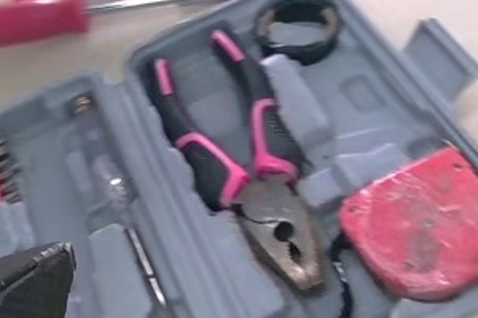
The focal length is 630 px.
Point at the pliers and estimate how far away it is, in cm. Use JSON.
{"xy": [271, 212], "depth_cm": 25.7}
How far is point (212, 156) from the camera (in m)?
0.276
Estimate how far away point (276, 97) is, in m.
0.292
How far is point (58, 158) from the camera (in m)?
0.311
